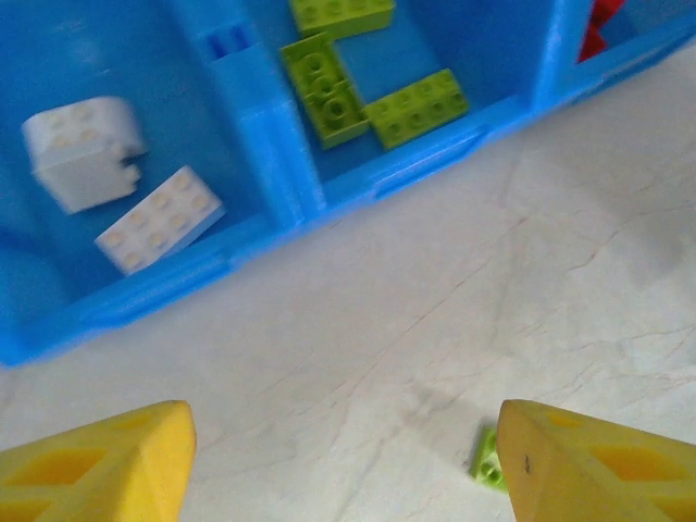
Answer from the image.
Distance from camera: which is greater, the green scrap at <489, 464> or the blue tray at <261, 234>?
The green scrap.

How far from the camera would you say the point at <65, 126> is?
24.1 cm.

Tell me by how much the point at <435, 88> is farther from the camera than the point at <457, 135>.
4.9 cm.

Which is further into the scene, the point at <293, 36> or the point at <70, 209>?
The point at <293, 36>.

